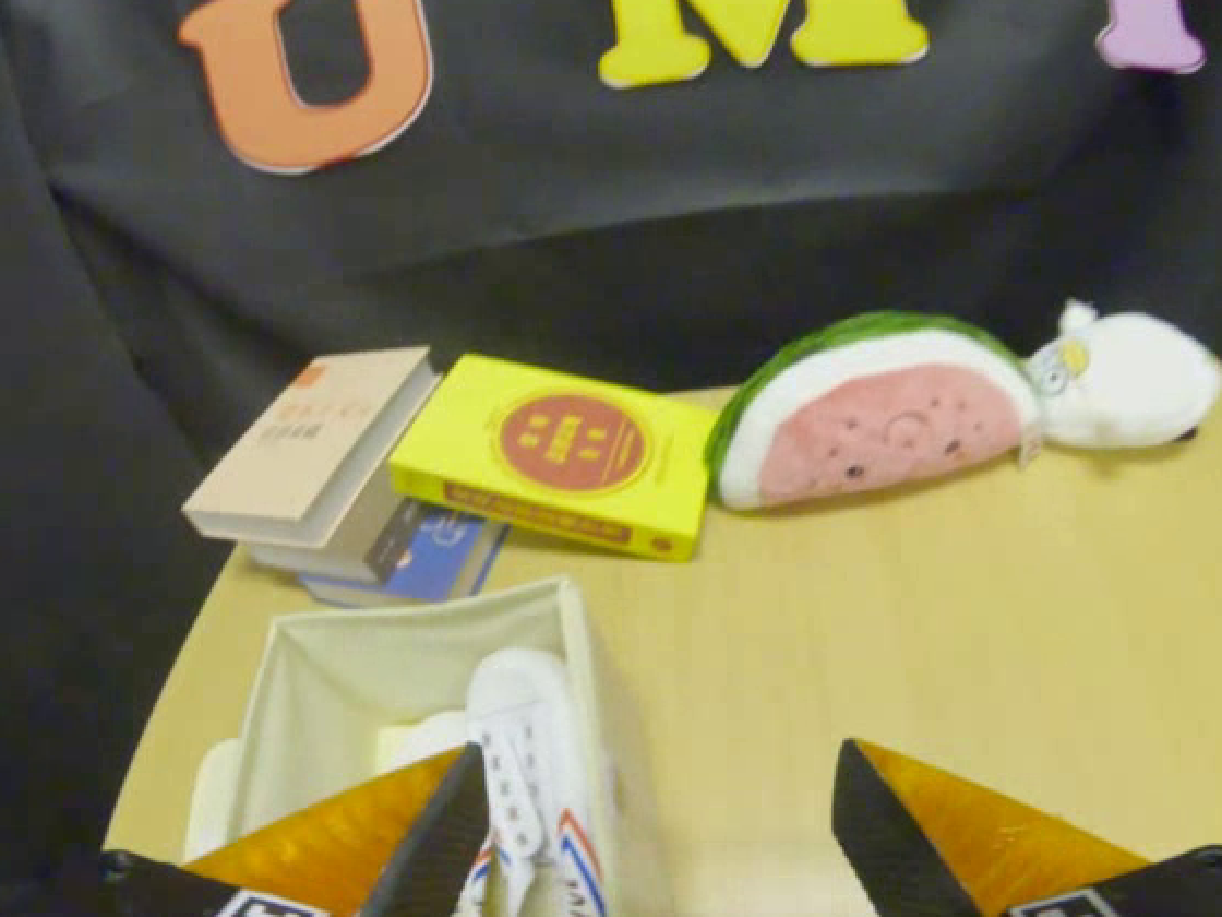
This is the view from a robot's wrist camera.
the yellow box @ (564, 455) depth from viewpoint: 58.4cm
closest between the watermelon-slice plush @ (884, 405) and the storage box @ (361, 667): the storage box
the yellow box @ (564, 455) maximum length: 26.3cm
